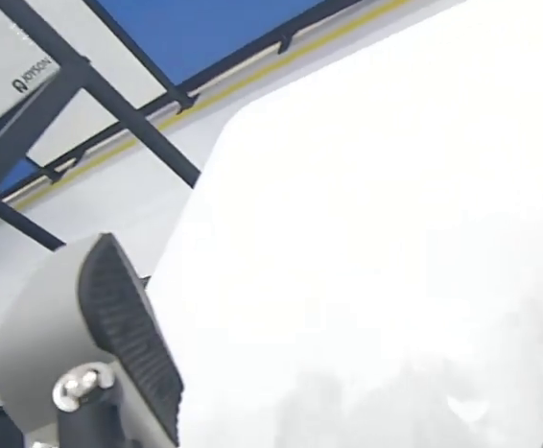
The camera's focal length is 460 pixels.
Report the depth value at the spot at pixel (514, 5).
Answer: It's roughly 28.6 cm from the lens.
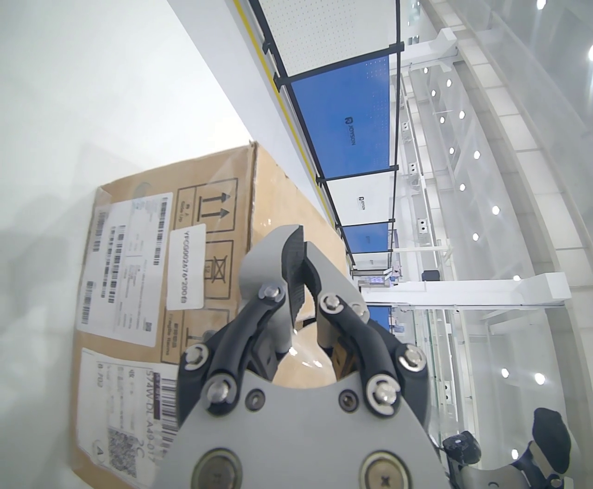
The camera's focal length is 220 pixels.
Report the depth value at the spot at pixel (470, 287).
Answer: It's roughly 452.3 cm from the lens.
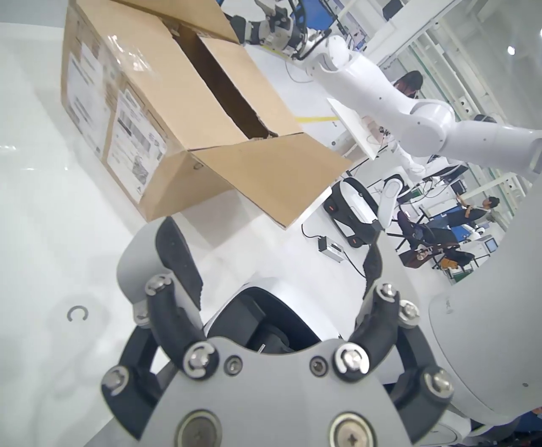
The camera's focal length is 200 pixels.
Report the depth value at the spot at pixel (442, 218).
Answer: It's roughly 433.8 cm from the lens.
